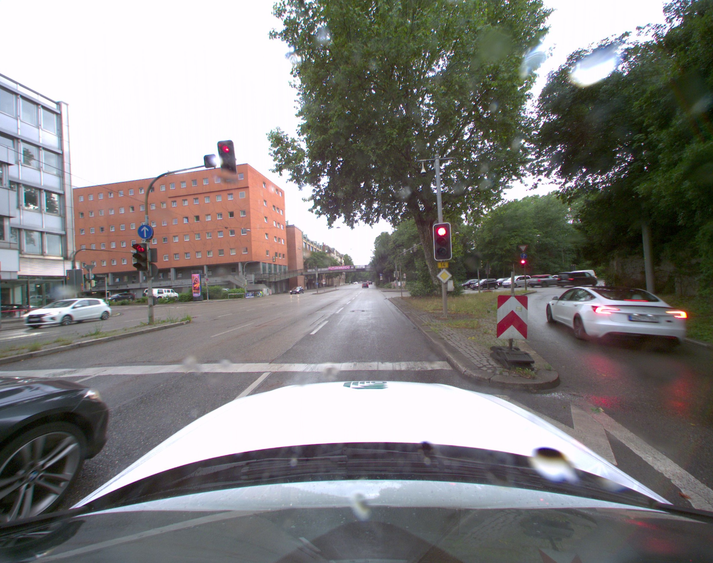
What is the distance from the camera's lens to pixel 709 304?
924cm

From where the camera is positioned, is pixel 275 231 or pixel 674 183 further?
pixel 275 231

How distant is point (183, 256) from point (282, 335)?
63.4 meters

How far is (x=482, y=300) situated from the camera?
658 inches

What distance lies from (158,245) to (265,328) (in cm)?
6638

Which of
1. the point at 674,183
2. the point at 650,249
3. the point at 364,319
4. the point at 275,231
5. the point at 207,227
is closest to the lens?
the point at 674,183

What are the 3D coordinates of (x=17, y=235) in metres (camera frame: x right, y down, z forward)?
(-26.96, -3.45, 20.89)

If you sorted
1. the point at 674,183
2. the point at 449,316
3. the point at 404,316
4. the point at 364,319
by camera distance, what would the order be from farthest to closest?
the point at 404,316, the point at 364,319, the point at 449,316, the point at 674,183

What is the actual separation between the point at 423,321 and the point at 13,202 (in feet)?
90.0

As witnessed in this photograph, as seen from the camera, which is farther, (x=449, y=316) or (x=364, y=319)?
(x=364, y=319)

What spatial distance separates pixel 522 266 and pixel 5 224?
247ft

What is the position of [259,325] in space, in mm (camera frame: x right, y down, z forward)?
(-3942, 1748, 10279)

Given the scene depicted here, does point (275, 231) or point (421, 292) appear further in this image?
point (275, 231)

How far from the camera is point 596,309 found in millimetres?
6499

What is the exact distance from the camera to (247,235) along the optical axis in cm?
5649

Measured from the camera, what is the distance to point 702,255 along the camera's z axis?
9.65 meters

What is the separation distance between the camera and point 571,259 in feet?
205

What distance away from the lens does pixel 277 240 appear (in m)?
68.2

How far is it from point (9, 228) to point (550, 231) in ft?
252

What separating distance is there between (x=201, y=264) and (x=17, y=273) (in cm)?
4226

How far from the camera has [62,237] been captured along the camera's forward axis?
23327 millimetres

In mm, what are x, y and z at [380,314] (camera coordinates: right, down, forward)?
(915, 1634, 12978)

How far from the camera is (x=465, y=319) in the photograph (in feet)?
29.1
